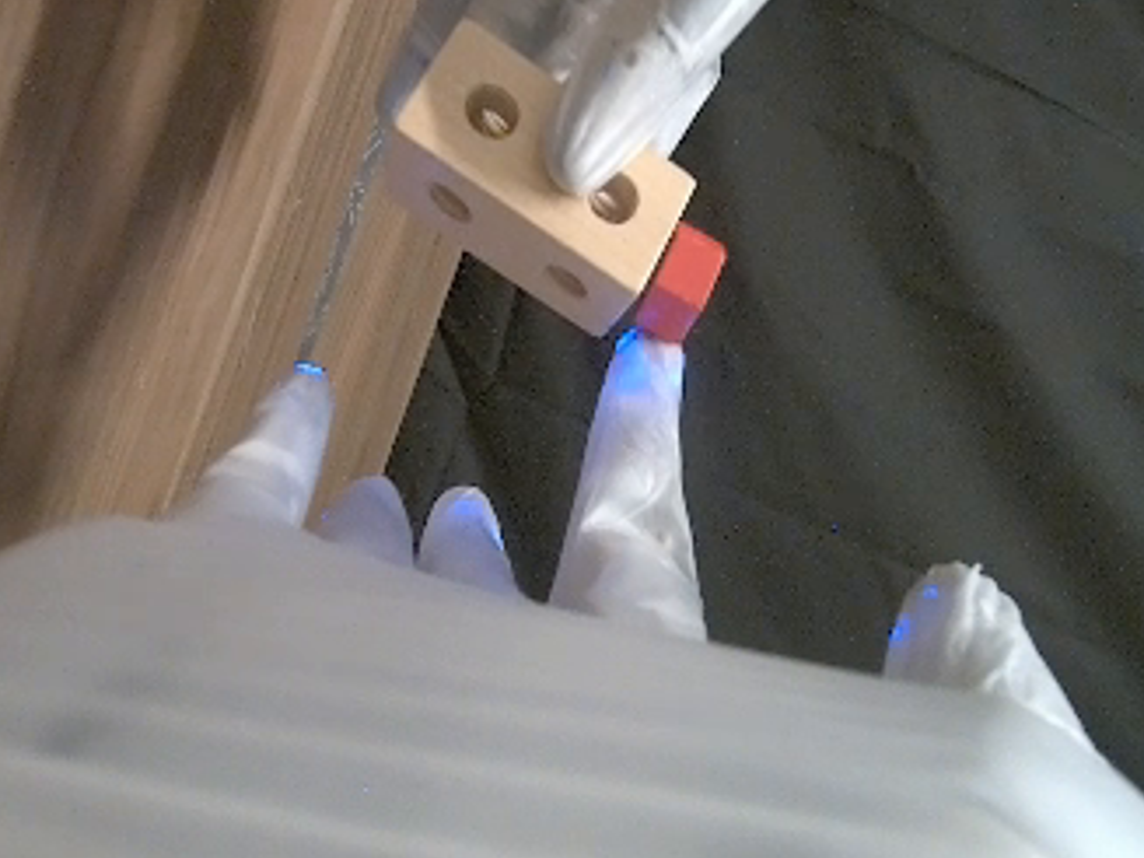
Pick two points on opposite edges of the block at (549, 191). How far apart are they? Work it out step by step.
Actual span ~ 6.0 cm
Edge pixels: (410, 94), (654, 265)
Span in the image = sqrt((654 - 410)**2 + (265 - 94)**2) = 298 px
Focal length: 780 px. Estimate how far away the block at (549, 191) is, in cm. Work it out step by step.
Distance = focal length * actual span / span in the image = 780 * 6.0 / 298 = 15.7 cm
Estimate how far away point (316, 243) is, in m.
0.376
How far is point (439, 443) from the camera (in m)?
0.664
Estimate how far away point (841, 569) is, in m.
0.669
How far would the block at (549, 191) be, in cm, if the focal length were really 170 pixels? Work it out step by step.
Distance = focal length * actual span / span in the image = 170 * 6.0 / 298 = 3.4 cm
